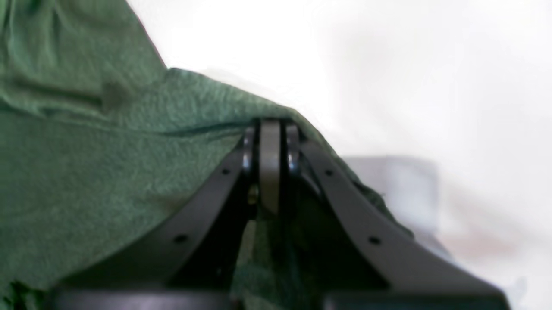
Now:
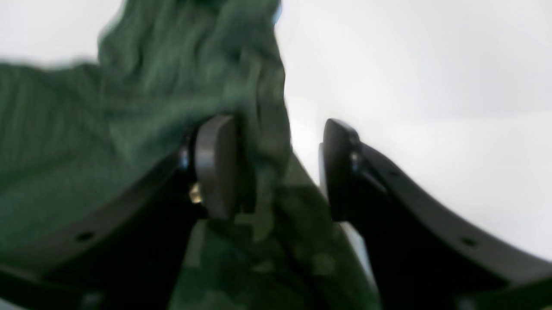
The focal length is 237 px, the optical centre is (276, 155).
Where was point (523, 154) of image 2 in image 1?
out of view
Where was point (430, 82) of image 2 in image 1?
out of view
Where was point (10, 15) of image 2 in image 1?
out of view
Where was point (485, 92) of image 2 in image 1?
out of view
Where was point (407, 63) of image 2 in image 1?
out of view
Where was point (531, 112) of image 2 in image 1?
out of view
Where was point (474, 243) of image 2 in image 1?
on the gripper
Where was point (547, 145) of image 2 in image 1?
out of view
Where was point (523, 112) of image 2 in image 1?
out of view
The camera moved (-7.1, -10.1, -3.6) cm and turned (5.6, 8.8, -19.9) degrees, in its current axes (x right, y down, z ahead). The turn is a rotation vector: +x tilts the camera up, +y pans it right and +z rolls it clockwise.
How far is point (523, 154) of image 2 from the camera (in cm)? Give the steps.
Match in image 1: out of view, so can't triangulate
Estimated depth ≈ 15.6 cm
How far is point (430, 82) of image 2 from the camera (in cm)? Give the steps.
Match in image 1: out of view, so can't triangulate
Estimated depth ≈ 16.2 cm
